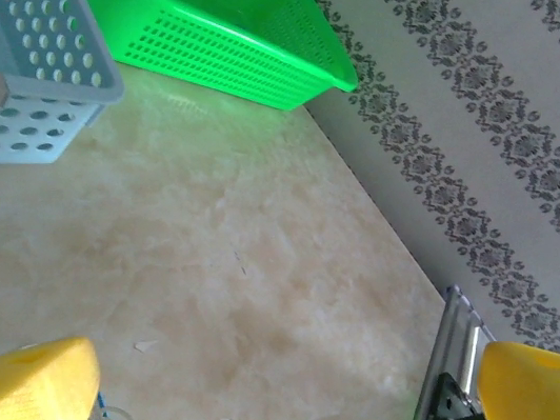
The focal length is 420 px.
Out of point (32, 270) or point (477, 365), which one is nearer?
point (32, 270)

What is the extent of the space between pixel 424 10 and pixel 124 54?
17.28 inches

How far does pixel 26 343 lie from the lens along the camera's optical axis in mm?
209

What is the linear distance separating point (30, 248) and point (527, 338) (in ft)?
2.260

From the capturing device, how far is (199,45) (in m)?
0.371

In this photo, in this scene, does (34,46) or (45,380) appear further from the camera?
(34,46)

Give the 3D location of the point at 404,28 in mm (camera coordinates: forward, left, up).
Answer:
(608, -185, 268)

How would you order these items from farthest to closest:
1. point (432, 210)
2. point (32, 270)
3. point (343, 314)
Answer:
point (432, 210) > point (343, 314) > point (32, 270)

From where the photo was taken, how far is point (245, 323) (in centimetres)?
32.0

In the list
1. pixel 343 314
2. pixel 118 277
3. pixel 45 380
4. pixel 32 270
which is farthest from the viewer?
pixel 343 314

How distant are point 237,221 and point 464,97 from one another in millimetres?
413

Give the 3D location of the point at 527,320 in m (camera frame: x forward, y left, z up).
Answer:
(0.632, -0.384, -0.171)

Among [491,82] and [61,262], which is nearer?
[61,262]

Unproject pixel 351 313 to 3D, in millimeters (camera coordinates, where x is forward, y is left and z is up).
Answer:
(425, -73, -106)

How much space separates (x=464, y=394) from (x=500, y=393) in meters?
0.470

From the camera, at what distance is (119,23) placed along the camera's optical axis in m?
0.326

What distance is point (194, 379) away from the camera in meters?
0.264

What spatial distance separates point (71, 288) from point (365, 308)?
1.004 feet

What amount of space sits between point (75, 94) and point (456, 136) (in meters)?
0.549

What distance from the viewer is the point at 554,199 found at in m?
0.573

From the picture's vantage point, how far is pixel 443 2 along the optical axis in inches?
22.60

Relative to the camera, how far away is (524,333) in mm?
639

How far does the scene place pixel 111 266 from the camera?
266 mm
